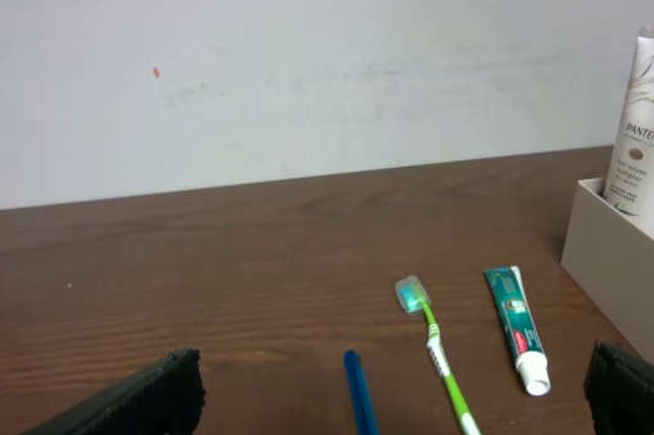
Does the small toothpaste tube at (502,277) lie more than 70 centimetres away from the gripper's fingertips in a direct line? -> no
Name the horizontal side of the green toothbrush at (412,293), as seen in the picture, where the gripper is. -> left
